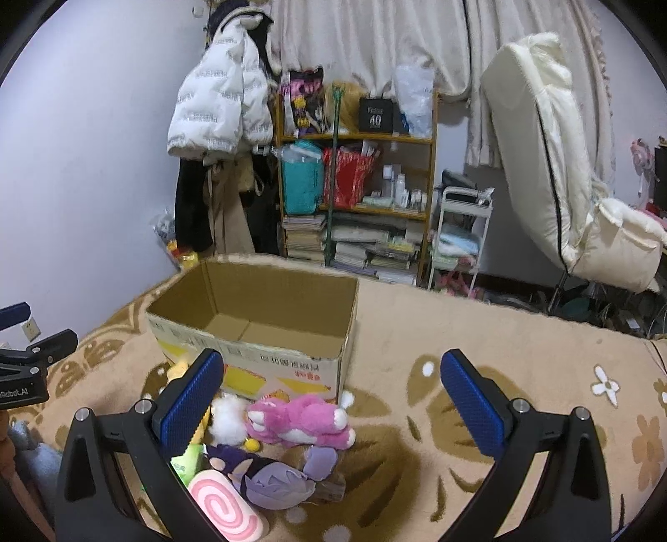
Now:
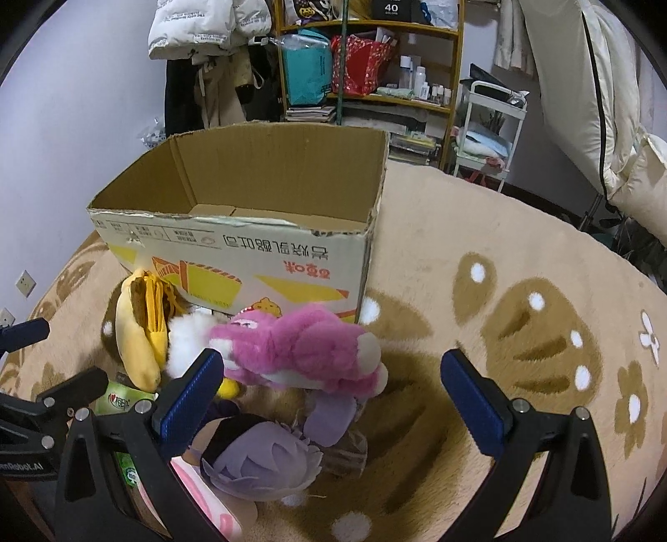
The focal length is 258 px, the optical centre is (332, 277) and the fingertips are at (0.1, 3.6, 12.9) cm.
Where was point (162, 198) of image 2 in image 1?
[195, 307]
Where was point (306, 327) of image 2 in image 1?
[306, 406]
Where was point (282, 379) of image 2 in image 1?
[291, 437]
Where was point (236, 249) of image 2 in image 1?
[267, 363]
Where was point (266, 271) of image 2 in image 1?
[283, 375]
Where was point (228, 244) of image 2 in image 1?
[263, 360]
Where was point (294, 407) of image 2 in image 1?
[296, 458]
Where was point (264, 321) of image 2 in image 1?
[280, 404]
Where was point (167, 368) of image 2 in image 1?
[211, 429]
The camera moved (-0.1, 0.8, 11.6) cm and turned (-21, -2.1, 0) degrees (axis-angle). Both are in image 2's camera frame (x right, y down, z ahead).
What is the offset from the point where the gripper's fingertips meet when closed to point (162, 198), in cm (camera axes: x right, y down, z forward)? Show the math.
Same point in image 1: (195, 307)
Lens distortion: too large to triangulate
Depth ≈ 24.4 cm
Right of the camera ≈ -19.9 cm
Down from the camera ≈ -9.2 cm
From the fingertips = (right, down, depth) - fingertips = (-19.9, -9.2, 24.4) - (0.1, 3.6, 12.9) = (-20.0, -12.8, 11.5) cm
If I closed now, would that point be between the fingertips? no
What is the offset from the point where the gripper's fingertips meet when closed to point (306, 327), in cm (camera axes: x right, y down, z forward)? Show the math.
Same point in image 1: (306, 406)
Lens distortion: too large to triangulate
Depth ≈ 12.8 cm
Right of the camera = (x - centre x) · depth / focal length = (306 - 332) · 12.8 / 258 = -1.3 cm
Down from the camera = (y - centre y) · depth / focal length = (327 - 277) · 12.8 / 258 = 2.5 cm
From the fingertips = (right, down, depth) - fingertips = (-1.3, 2.5, 12.8) - (0.1, 3.6, 12.9) = (-1.4, -1.1, -0.1) cm
If I closed now, would that point be between the fingertips? maybe
